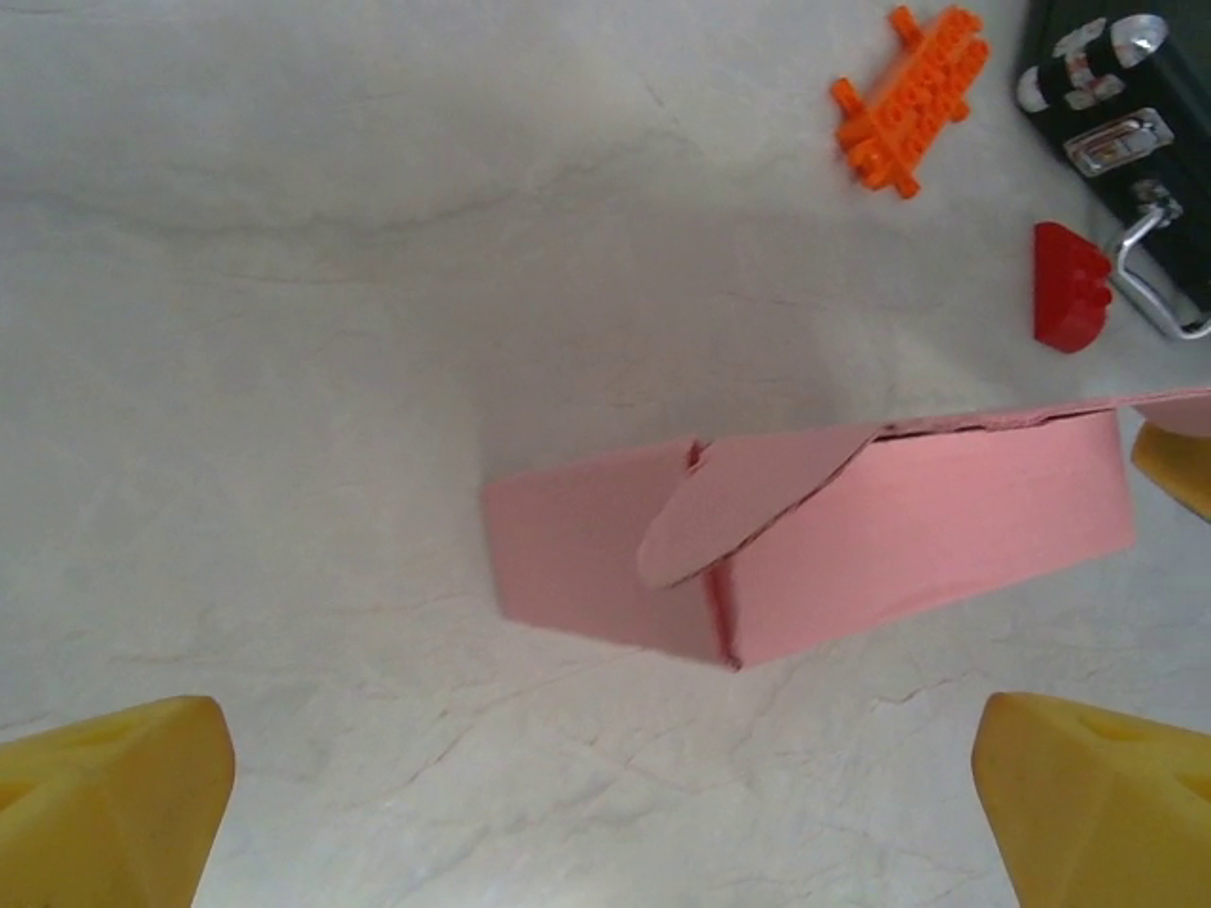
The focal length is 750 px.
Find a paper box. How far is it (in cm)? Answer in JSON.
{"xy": [608, 557], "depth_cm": 16.4}
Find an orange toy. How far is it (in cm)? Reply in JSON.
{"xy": [884, 133], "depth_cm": 30.1}
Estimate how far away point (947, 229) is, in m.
0.347
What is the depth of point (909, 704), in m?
0.302
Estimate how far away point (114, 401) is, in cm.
17.5
